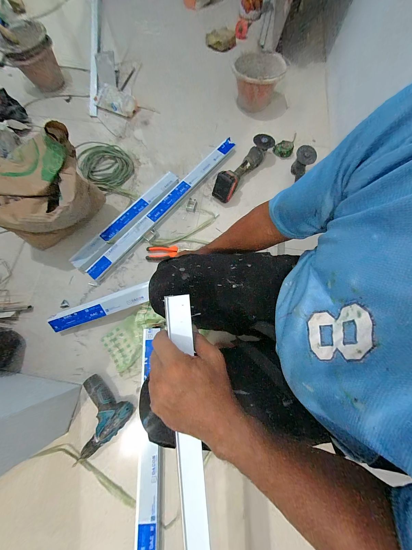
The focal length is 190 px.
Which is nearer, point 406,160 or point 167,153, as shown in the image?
point 406,160

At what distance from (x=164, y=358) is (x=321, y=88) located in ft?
4.76

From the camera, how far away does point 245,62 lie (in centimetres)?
87.9

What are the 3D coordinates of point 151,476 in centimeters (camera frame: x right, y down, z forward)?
(-16.3, 60.2, 57.7)

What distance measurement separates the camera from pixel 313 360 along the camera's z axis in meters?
0.25

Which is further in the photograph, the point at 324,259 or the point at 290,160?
the point at 290,160

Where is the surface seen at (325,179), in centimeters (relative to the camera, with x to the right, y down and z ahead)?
(16.7, -13.4, 26.9)

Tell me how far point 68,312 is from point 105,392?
0.989 feet

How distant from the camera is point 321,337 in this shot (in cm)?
24.5

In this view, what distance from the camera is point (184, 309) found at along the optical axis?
11.08 inches

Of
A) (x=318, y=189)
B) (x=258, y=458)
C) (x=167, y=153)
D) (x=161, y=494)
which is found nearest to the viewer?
(x=258, y=458)

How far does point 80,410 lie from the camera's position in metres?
0.65

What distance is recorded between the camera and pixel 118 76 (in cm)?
117.0

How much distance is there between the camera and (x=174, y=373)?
0.23 meters

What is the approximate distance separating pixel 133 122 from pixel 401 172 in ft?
4.11

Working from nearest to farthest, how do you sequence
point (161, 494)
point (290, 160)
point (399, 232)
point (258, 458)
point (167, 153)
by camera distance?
point (399, 232) → point (258, 458) → point (161, 494) → point (290, 160) → point (167, 153)

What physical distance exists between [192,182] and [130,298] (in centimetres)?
58.6

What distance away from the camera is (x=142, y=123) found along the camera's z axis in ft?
3.42

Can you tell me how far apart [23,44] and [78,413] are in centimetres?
173.1

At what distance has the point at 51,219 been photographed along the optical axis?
62.9 centimetres

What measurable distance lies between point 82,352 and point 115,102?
1.25 meters

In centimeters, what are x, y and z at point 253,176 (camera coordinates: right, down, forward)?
(22.7, -47.2, 92.9)

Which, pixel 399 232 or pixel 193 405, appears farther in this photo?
pixel 193 405
